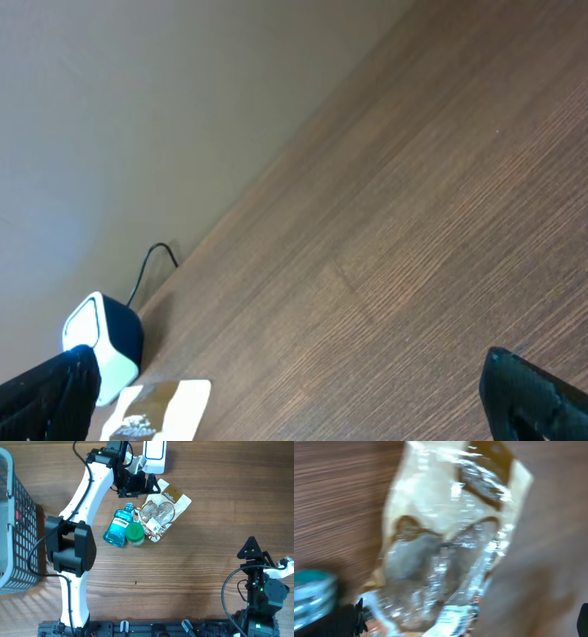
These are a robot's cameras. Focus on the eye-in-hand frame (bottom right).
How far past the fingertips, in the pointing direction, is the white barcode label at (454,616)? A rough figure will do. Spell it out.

eleven centimetres

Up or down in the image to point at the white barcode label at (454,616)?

down

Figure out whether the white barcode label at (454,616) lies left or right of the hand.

left

